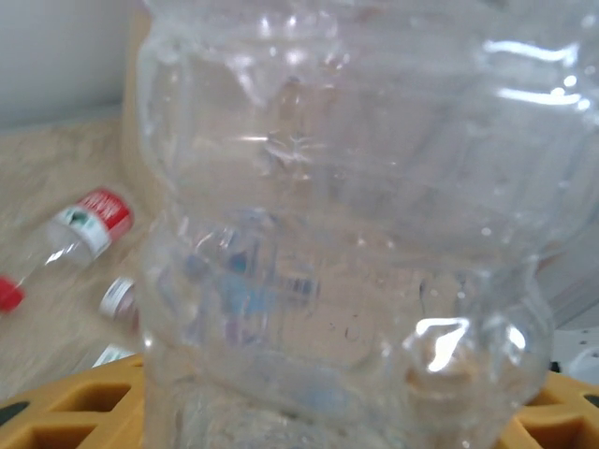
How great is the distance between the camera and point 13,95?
0.587 meters

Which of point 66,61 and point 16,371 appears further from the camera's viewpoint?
point 66,61

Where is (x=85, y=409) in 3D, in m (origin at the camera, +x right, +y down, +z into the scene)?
(-0.038, 0.034, 0.065)

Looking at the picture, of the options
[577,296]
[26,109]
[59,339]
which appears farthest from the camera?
[577,296]

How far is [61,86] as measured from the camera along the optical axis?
0.640 metres

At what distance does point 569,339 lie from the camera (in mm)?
405

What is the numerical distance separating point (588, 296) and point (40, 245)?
864 mm

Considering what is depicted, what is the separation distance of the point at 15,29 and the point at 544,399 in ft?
2.378

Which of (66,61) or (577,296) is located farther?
(577,296)

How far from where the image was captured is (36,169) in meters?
0.489

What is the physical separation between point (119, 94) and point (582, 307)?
3.251ft

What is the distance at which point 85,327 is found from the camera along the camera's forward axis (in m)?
0.370

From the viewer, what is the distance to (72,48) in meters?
0.613

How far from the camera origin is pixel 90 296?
0.396 metres

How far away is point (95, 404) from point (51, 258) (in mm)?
415

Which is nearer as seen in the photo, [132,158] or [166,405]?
[166,405]

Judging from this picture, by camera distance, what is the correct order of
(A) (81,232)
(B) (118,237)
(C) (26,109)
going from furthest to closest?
1. (C) (26,109)
2. (B) (118,237)
3. (A) (81,232)

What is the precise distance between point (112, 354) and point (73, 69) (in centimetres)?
55.1

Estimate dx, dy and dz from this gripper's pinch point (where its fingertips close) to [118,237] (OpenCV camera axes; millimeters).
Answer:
(-210, -17, 334)

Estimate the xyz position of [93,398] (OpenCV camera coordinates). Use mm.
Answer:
(-38, 33, 67)

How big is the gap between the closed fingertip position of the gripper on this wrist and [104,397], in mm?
45

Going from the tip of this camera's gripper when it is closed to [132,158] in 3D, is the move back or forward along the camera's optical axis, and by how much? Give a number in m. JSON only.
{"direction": "forward", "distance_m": 0.410}

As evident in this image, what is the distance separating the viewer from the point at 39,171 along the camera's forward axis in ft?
1.605

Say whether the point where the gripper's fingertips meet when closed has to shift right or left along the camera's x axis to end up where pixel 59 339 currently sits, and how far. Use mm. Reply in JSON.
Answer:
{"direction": "left", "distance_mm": 231}

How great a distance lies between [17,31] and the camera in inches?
21.08

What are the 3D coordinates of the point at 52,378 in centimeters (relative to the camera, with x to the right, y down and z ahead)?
(-22.0, 14.1, 32.6)

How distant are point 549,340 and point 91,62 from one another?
0.830m
